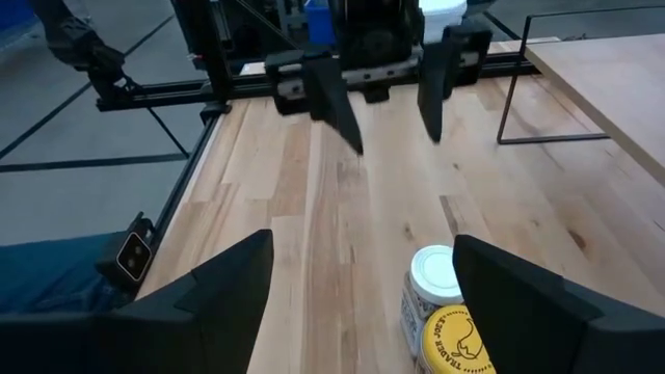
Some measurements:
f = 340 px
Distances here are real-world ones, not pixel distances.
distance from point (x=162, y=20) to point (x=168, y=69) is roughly 1438 mm
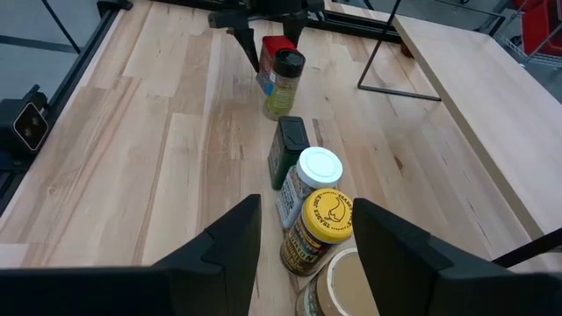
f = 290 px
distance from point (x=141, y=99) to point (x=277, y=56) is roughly 217 mm
